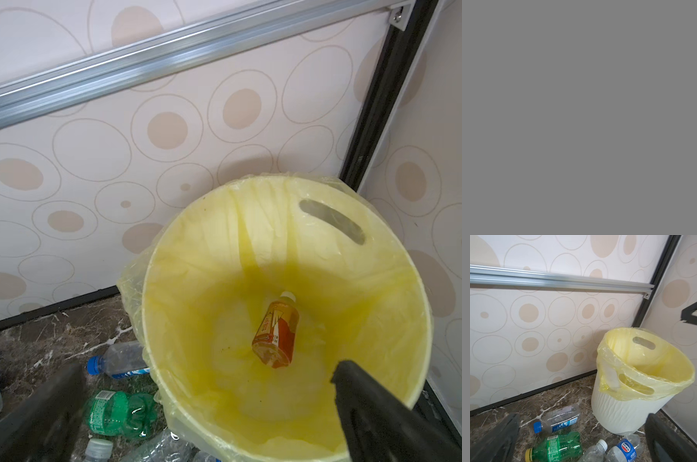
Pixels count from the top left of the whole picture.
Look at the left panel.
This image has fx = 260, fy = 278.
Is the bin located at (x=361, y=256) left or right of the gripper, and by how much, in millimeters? 184 millimeters to the right or so.
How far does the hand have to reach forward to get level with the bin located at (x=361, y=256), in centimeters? It's 19.9 centimeters.
